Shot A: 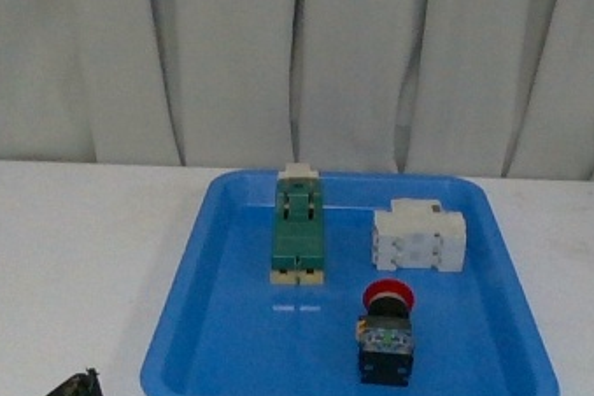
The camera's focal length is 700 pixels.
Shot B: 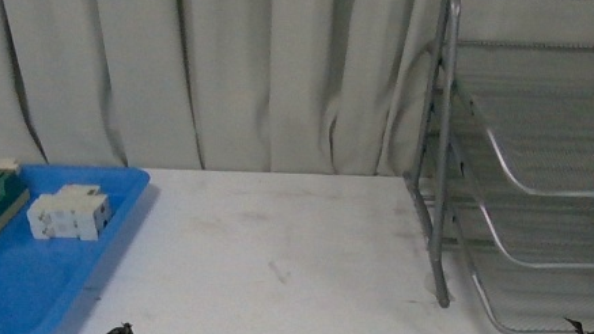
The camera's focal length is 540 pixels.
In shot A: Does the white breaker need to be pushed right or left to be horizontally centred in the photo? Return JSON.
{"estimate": "left"}
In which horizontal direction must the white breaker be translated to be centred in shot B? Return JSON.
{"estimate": "right"}
